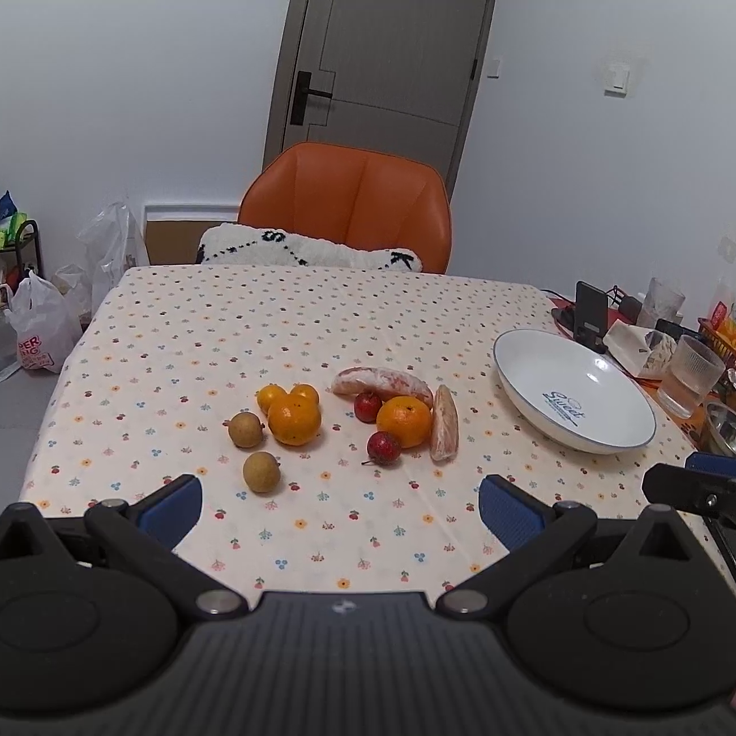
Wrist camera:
[request] If one person said the big orange @ 404,418 is left of the small round tan fruit @ 260,469 and another said the small round tan fruit @ 260,469 is left of the big orange @ 404,418, which claim would be wrong, the second claim or the first claim?
1: the second claim 2: the first claim
[reply] 2: the first claim
[request] If things can only be pushed rightward in the camera's view, which of the small round tan fruit @ 260,469 or the big orange @ 404,418 should be pushed to widen the gap between them?
1: the big orange 2: the small round tan fruit
[reply] 1: the big orange
